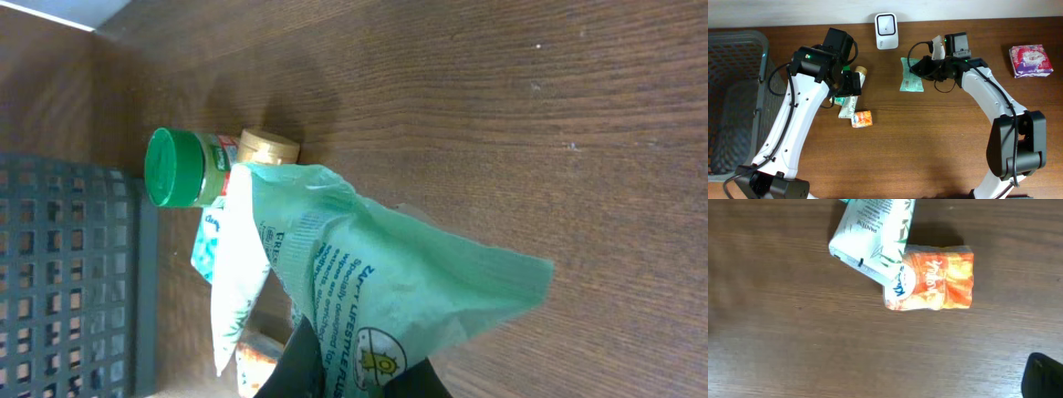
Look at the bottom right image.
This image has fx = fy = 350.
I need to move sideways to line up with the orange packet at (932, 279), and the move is 0.064 m right.
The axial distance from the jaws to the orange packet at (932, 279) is 0.181 m.
